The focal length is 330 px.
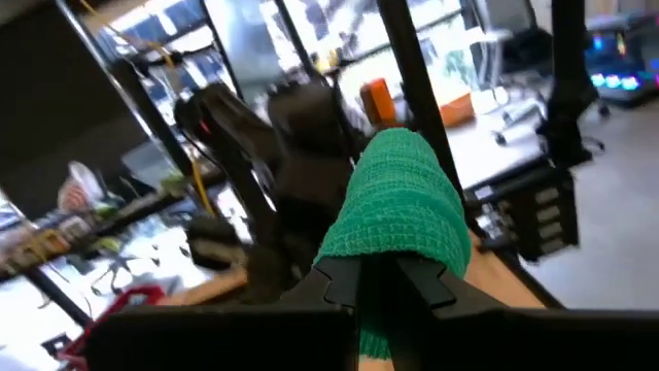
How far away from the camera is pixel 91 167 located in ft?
10.198

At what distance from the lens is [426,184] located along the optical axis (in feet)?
0.341

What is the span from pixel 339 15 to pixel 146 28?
1826 mm

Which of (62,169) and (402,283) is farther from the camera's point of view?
(62,169)

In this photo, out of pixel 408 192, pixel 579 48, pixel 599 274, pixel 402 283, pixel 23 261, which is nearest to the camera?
pixel 402 283

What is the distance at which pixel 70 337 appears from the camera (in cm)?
269.0

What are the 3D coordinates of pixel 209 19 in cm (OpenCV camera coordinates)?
(-31.7, -43.8, 85.1)

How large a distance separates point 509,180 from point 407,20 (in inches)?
15.45

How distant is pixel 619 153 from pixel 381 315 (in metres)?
2.378

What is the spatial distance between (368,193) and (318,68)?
3.539m

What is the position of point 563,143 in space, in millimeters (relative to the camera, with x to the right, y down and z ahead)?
(452, -88, 644)

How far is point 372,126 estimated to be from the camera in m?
1.070

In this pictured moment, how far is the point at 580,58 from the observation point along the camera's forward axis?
21.29 inches

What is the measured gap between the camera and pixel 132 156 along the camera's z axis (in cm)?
308.6

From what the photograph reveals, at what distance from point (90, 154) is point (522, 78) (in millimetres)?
3682

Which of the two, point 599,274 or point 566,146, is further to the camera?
point 599,274

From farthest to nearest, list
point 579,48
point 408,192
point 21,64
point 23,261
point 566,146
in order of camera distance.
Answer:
point 21,64 > point 23,261 > point 566,146 > point 579,48 > point 408,192

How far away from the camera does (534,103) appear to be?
2.729 m

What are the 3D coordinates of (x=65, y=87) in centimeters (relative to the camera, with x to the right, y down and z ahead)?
(-238.6, -91.1, 293.8)

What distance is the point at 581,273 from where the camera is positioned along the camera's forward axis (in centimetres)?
130.7

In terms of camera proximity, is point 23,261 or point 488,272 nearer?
point 488,272

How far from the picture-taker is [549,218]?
0.693 metres

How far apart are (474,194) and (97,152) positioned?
11.426 feet
